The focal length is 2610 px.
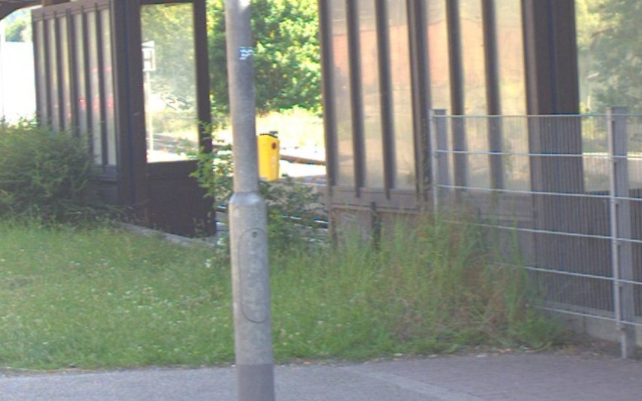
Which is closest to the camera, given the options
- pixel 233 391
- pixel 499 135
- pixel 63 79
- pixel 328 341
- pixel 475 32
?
pixel 233 391

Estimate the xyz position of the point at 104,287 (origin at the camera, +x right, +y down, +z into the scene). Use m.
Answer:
(-1.37, 0.55, 16.49)

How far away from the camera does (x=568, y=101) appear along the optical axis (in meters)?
14.7

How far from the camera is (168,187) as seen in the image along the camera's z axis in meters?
24.3

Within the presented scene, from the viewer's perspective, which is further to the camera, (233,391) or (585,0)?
(585,0)

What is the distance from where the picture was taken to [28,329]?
46.2 feet

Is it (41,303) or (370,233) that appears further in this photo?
(370,233)

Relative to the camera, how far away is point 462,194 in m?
15.0

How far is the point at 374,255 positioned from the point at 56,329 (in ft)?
6.90

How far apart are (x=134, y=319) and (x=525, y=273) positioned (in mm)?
2127

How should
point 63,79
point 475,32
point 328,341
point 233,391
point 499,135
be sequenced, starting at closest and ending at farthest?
1. point 233,391
2. point 328,341
3. point 499,135
4. point 475,32
5. point 63,79

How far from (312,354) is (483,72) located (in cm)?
315

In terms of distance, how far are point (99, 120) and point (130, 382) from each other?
13464 millimetres

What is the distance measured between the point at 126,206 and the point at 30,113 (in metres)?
4.83

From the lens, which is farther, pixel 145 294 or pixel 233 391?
pixel 145 294

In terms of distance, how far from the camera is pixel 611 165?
13048 millimetres

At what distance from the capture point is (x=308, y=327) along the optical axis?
13876 mm

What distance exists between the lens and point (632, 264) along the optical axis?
12.9 metres

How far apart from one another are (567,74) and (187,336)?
106 inches

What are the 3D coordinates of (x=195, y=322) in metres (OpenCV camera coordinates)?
(-0.68, 0.66, 14.27)

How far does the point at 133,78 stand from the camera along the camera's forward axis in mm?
24487

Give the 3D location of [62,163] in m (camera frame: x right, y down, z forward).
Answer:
(-2.27, -0.32, 22.91)

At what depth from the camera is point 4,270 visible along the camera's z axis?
17492mm
